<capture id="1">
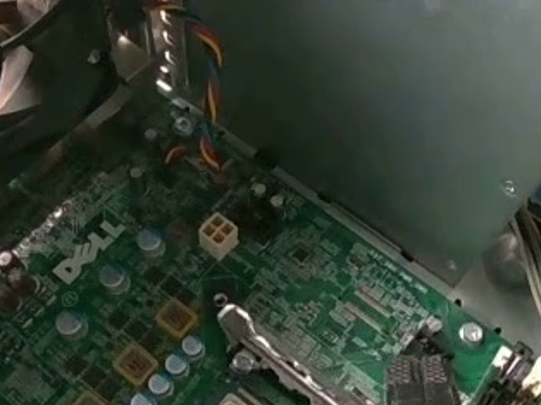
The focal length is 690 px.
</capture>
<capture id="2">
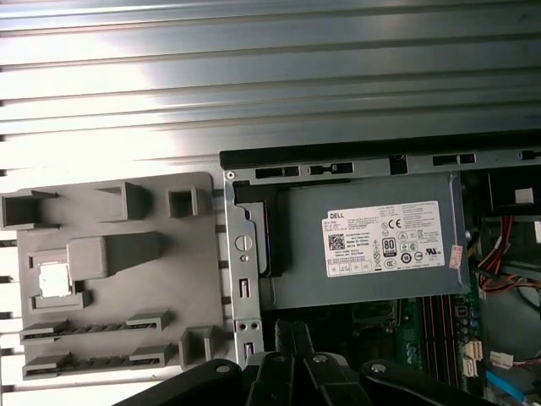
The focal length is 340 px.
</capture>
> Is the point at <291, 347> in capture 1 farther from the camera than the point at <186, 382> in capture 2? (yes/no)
yes
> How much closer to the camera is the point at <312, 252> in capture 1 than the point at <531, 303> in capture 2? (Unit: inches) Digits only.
4.9
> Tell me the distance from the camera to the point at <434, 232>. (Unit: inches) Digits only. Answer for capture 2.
8.6
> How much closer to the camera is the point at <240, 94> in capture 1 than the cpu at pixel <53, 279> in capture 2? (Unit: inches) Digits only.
3.8
